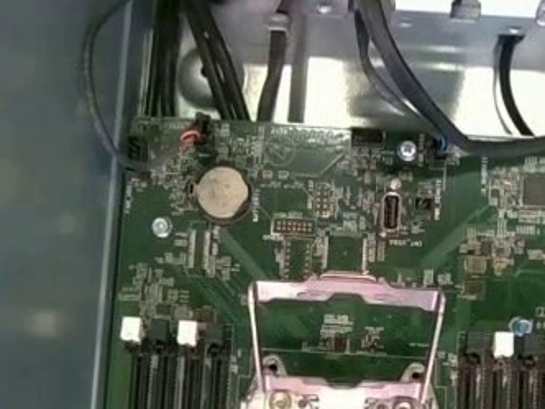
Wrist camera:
Taking the point at column 46, row 30 as the reference, the point at column 143, row 32 is farther away by 8.8 cm.
The distance between the camera and the point at column 293, row 193 comes out to 25.9 cm.
The 3D distance between the point at column 143, row 32 and the point at column 335, row 78 comes to 8.3 cm.
The distance from the camera to the point at column 89, row 316 is 24.2 cm.
